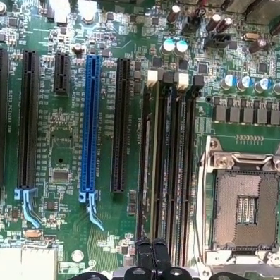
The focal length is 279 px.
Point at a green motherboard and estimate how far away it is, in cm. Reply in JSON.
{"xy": [63, 127], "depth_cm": 19.0}
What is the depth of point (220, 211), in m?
0.201
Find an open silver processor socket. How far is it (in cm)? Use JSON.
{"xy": [247, 204], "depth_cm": 20.4}
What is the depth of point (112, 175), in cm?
19.1
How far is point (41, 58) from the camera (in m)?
0.188
